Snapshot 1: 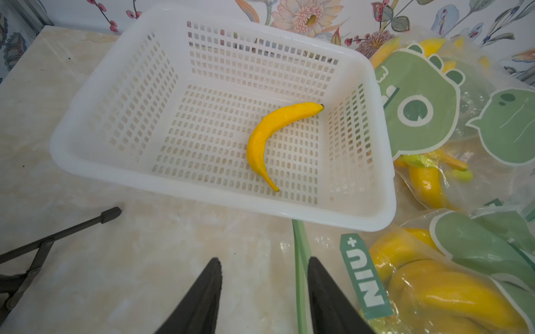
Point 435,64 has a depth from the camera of 0.274 m.
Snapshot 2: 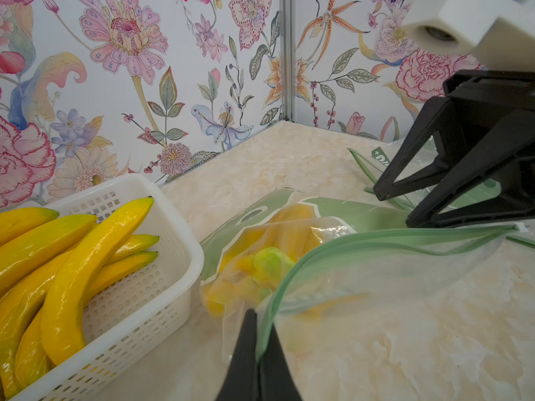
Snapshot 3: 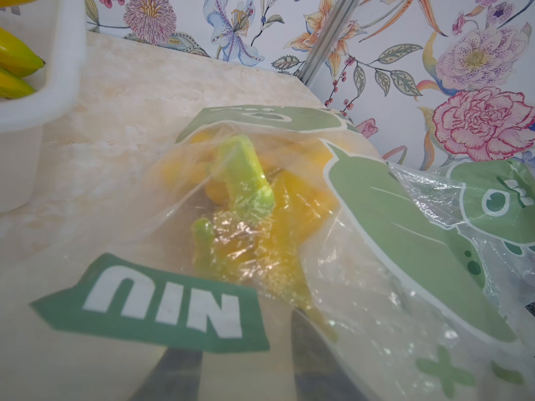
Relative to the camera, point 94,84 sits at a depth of 0.256 m.
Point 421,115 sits 0.548 m from the camera.
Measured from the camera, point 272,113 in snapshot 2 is 0.801 m away.
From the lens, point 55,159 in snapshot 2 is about 0.389 m away.
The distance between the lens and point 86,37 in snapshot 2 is 0.365 m.
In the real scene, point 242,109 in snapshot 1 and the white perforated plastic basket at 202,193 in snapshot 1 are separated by 0.207 m, point to point.
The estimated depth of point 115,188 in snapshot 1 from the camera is 0.263 m.
